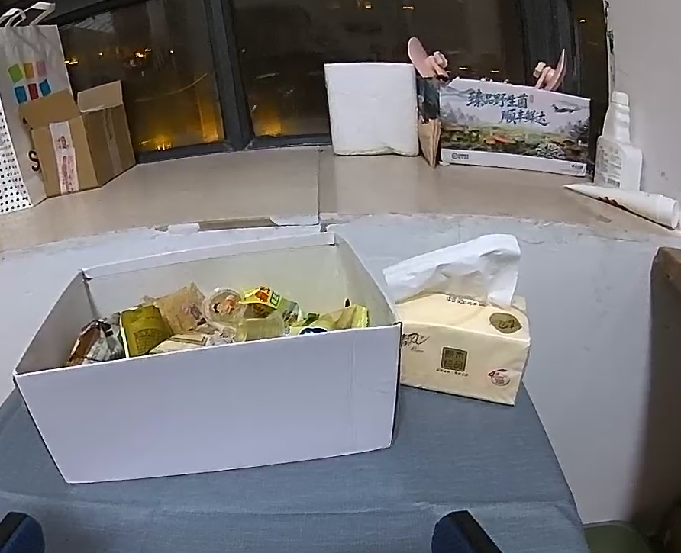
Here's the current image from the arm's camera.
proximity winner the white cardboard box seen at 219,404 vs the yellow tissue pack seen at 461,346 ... the white cardboard box
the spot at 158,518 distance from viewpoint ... 29.8 centimeters
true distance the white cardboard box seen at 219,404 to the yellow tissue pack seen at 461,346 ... 21.9 centimeters
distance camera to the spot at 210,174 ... 80.0 centimeters
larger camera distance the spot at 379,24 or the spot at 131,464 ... the spot at 379,24
